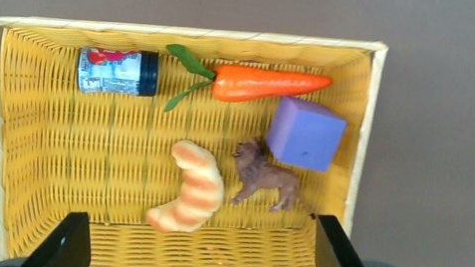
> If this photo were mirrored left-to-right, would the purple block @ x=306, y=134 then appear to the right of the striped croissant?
no
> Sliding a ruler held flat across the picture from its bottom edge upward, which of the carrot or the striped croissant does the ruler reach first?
the striped croissant
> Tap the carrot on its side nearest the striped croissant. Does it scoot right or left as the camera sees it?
right
